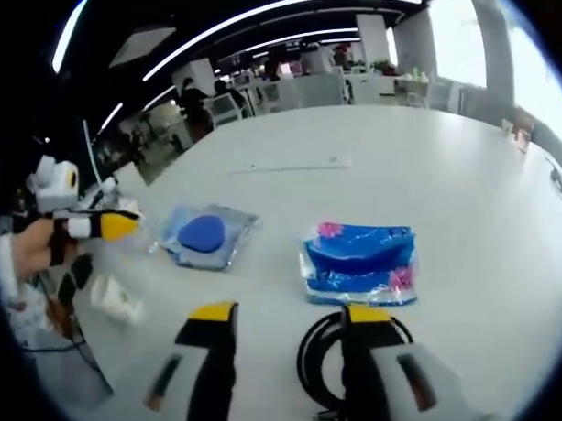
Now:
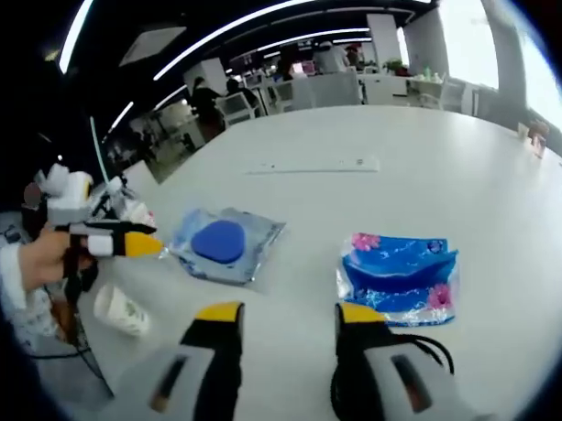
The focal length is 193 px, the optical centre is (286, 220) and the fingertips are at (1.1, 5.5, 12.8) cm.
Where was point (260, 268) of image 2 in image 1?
[235, 254]
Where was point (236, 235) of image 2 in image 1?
[217, 228]
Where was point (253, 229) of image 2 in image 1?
[232, 222]
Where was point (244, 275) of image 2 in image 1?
[222, 262]
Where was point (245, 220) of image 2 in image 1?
[225, 214]
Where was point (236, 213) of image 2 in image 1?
[217, 208]
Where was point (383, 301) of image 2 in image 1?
[344, 281]
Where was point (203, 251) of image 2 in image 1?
[188, 243]
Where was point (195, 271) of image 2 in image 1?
[181, 260]
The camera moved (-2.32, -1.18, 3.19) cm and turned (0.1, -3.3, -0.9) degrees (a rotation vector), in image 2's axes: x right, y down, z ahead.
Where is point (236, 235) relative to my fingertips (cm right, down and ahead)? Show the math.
Same point in image 1: (217, 228)
Lens distortion: small
Corrected for the turn = (217, 228) rotated by (-0.1, 3.3, 0.9) degrees = (229, 227)
Parallax in y = 227 - 235 = -8 px, too small to triangulate
Depth by eye: about 28.6 cm
Right of the camera: about -7.5 cm
Down from the camera: about 2.4 cm
Offset = (right, down, depth) - fingertips = (-7.5, 2.4, 28.6) - (1.1, 5.5, 12.8) = (-8.6, -3.1, 15.8) cm
Is that point where the fingertips would close? no
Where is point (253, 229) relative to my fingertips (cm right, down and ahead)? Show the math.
Same point in image 1: (232, 222)
Lens distortion: small
Corrected for the turn = (232, 222) rotated by (-0.1, 3.3, 0.9) degrees = (244, 222)
Parallax in x = 244 - 253 = -9 px, too small to triangulate
Depth by eye: about 28.8 cm
Right of the camera = (x - centre x) * depth / focal length = (253 - 286) * 28.8 / 193 = -4.9 cm
Down from the camera = (y - centre y) * depth / focal length = (229 - 220) * 28.8 / 193 = 1.3 cm
Offset = (right, down, depth) - fingertips = (-4.9, 1.3, 28.8) - (1.1, 5.5, 12.8) = (-6.0, -4.2, 16.0) cm
Is that point where the fingertips would close? no
